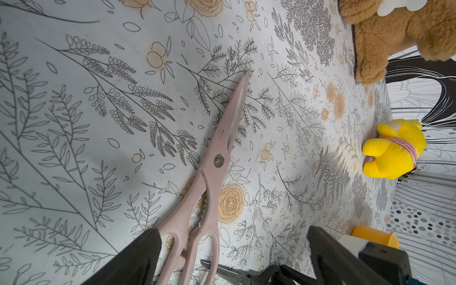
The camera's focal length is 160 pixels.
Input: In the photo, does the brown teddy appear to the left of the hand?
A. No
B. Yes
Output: A.
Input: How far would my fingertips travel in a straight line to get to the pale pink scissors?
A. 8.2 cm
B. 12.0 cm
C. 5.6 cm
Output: C.
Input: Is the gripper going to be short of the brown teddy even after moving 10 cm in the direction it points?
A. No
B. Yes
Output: B.
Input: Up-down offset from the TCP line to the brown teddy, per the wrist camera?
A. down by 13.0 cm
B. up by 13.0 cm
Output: B.
